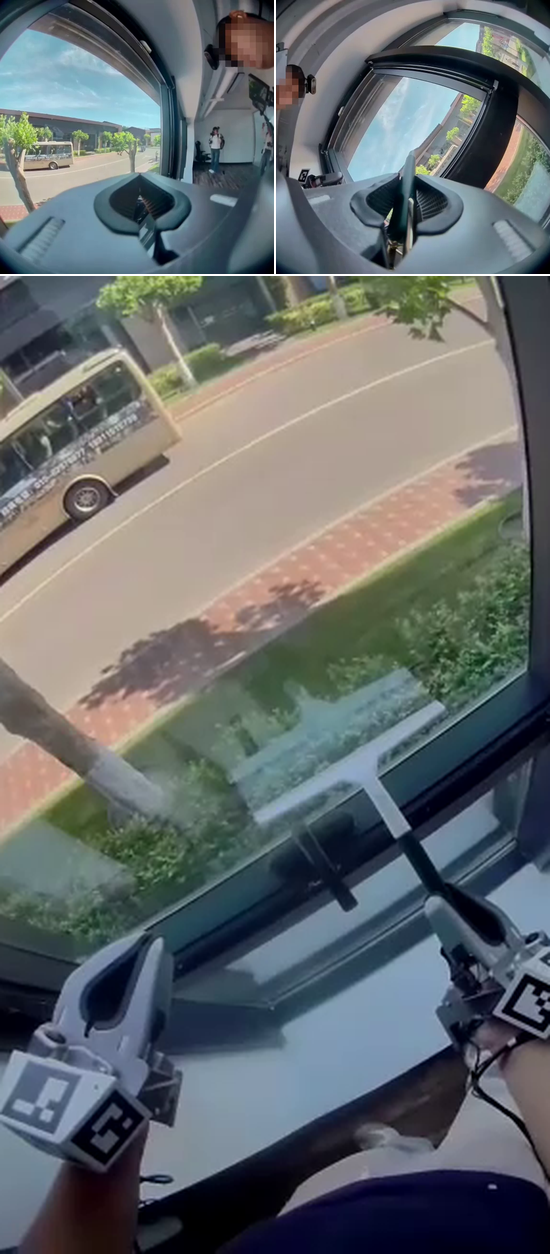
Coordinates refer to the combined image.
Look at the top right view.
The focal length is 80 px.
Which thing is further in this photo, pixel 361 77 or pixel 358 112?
pixel 358 112

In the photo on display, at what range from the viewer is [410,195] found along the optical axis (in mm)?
79

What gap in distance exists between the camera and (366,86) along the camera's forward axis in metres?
0.484

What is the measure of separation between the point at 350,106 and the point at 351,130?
176mm

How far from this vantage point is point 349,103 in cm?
43.8

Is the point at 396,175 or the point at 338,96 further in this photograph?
the point at 338,96

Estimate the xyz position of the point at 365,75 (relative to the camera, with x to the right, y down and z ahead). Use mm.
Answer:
(-308, -410, 413)

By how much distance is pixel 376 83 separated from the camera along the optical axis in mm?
491

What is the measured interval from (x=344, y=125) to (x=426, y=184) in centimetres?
69.1

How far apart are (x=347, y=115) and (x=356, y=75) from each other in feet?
1.059

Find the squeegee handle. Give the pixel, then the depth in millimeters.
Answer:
[408, 182], 94 millimeters

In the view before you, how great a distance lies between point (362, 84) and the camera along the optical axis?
44.0 cm

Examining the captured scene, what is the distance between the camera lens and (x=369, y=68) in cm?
41.0

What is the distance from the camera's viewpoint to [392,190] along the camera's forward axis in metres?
0.081

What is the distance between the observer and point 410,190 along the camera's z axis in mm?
85

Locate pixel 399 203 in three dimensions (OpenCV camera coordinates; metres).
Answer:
(-0.013, 0.070, 0.072)

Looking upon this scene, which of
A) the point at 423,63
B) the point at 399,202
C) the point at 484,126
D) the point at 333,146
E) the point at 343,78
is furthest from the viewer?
the point at 333,146

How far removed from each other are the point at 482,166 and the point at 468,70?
285 mm
